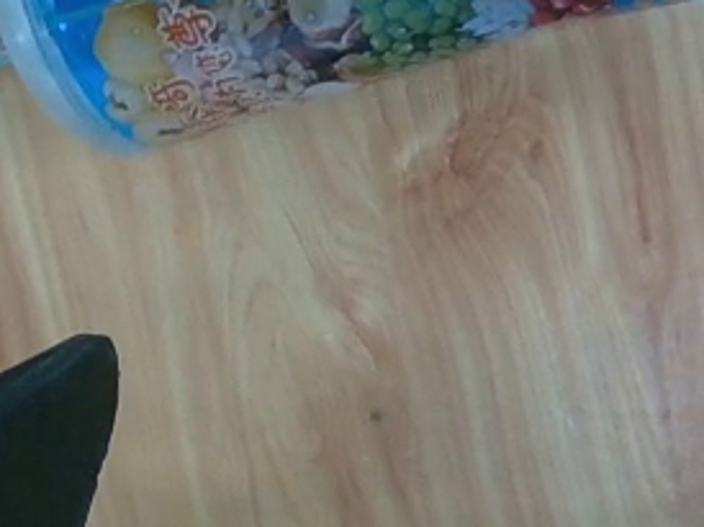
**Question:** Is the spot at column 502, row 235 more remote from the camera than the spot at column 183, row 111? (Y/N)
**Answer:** Y.

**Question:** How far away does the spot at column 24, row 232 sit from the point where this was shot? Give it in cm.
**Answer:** 28.3 centimeters.

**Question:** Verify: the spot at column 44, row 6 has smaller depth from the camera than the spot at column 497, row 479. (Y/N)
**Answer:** Y.

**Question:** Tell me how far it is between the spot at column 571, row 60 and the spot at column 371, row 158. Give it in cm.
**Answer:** 5.6 centimeters.

